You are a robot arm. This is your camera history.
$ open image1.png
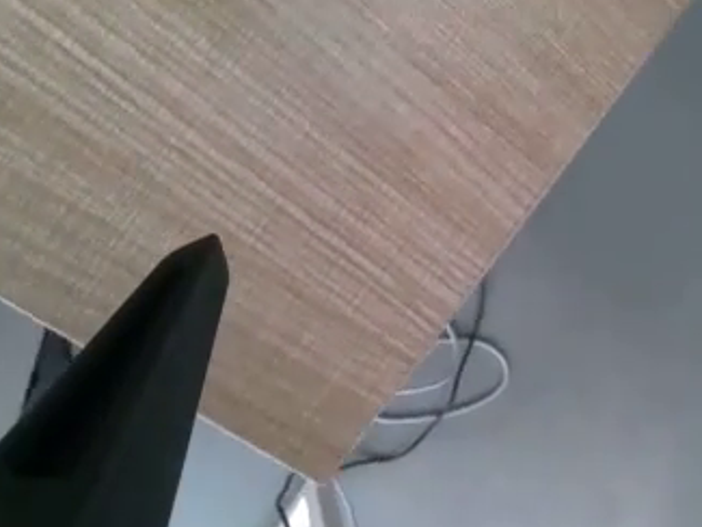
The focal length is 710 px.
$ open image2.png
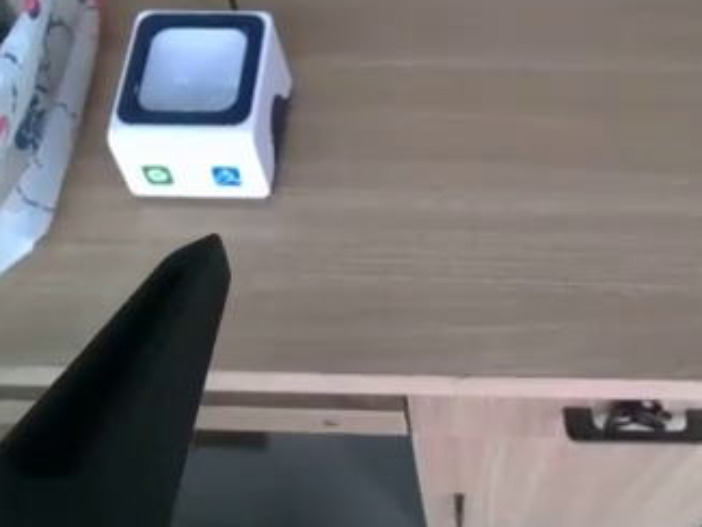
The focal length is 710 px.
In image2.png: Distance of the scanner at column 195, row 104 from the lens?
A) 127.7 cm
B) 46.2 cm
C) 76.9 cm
B) 46.2 cm

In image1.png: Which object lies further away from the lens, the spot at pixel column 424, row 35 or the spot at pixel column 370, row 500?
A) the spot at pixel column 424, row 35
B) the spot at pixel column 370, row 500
B) the spot at pixel column 370, row 500

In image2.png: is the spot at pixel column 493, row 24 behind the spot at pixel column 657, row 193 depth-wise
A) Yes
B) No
A) Yes

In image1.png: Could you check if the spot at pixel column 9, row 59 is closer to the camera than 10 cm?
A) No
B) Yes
A) No

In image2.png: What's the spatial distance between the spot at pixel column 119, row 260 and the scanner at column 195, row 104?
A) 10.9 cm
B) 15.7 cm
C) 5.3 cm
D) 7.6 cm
A) 10.9 cm

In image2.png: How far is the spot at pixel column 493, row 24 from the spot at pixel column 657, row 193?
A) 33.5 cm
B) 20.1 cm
B) 20.1 cm

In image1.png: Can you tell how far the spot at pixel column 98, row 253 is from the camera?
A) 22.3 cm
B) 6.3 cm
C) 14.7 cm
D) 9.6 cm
A) 22.3 cm

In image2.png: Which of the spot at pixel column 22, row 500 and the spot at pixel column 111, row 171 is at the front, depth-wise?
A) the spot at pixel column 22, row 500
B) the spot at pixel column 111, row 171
A) the spot at pixel column 22, row 500

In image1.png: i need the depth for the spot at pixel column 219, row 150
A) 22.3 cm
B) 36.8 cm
A) 22.3 cm

